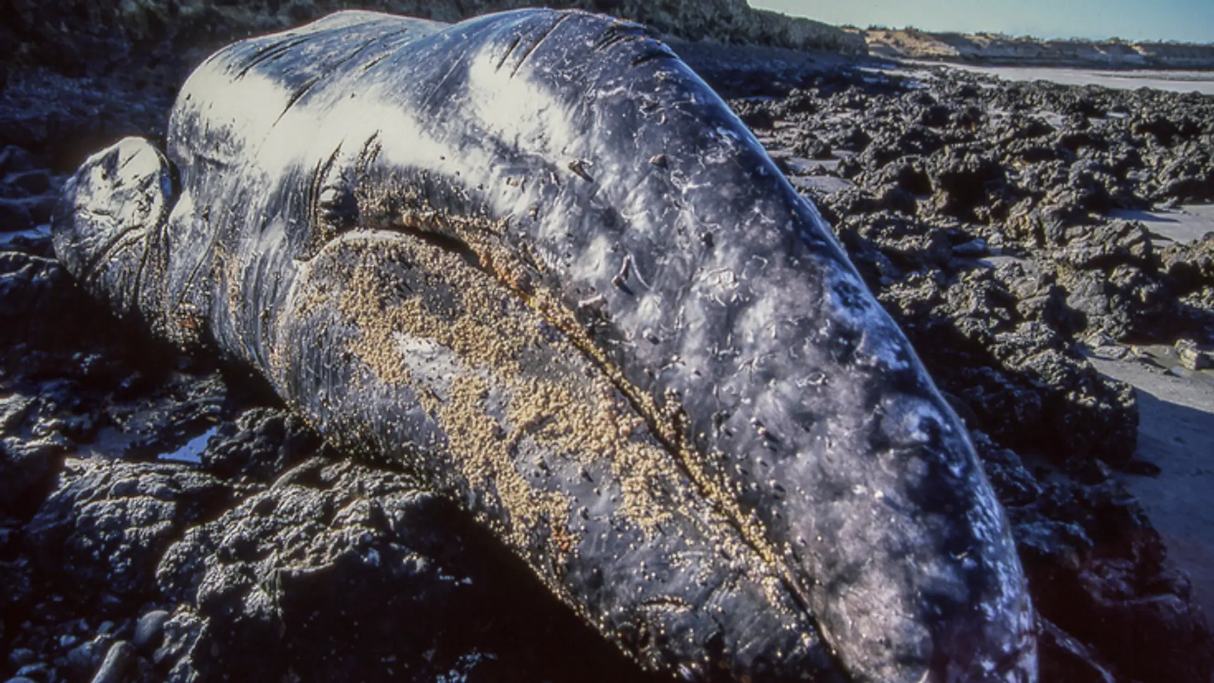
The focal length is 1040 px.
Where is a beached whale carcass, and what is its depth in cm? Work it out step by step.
Location: (572, 338)
Edge pixels: (179, 97), (1031, 622)
Size in the image = √((1031 − 179)² + (622 − 97)²) = 1001 px
Real size ≈ 270.0 cm
Distance from the camera = focal length × real size ÷ size in the image = 1040 × 270.0 ÷ 1001 = 280.5 cm
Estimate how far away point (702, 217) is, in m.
2.652
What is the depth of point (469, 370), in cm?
304.8
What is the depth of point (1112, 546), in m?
3.691
